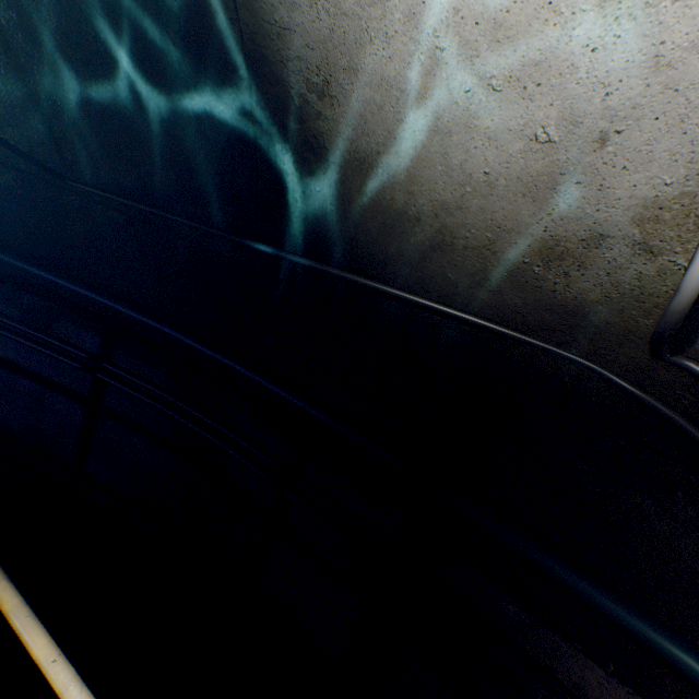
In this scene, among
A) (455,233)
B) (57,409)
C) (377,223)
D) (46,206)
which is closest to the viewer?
(455,233)

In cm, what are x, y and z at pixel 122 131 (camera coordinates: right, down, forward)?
(-137, -131, 211)

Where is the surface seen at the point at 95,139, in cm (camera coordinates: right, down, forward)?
(-159, -132, 219)

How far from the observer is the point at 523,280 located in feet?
4.69

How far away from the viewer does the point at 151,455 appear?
2688 mm

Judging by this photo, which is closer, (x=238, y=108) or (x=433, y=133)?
(x=433, y=133)

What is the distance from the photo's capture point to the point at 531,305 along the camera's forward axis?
1.44 m

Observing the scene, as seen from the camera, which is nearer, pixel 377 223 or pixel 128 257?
pixel 377 223

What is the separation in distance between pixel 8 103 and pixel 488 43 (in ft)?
9.59

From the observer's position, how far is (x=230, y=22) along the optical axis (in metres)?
1.54

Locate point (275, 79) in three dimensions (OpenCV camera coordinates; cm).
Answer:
(-34, -123, 160)

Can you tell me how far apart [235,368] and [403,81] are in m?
1.72

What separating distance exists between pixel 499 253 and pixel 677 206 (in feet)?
1.77

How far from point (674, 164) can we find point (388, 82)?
99cm

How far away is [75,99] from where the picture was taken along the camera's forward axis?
210 centimetres

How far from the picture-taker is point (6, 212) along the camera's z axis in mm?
2541

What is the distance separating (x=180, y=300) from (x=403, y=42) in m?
1.96

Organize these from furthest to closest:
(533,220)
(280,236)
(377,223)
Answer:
1. (280,236)
2. (377,223)
3. (533,220)

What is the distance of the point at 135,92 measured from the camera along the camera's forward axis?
1.94 m

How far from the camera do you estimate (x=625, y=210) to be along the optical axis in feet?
3.71

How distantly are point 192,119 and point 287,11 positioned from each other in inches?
32.0

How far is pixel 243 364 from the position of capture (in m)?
2.22

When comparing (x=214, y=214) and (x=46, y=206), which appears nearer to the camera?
(x=214, y=214)
